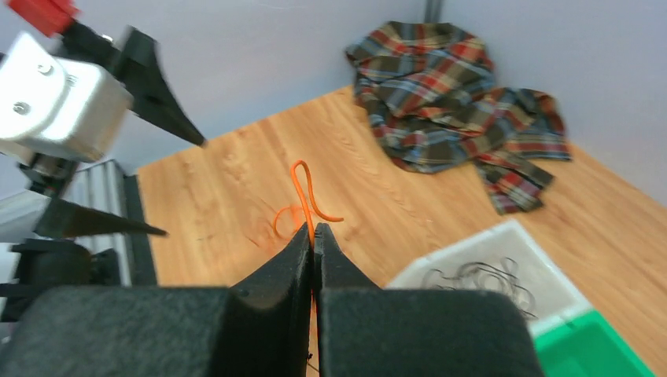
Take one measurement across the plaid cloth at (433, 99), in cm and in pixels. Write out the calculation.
Physical size ≈ 41.1 cm
Opposite edges: (348, 48), (531, 158)
Apparent size = sqrt((531 - 348)^2 + (158 - 48)^2) = 214 px
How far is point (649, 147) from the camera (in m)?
0.479
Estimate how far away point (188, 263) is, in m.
0.502
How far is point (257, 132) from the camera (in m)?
0.663
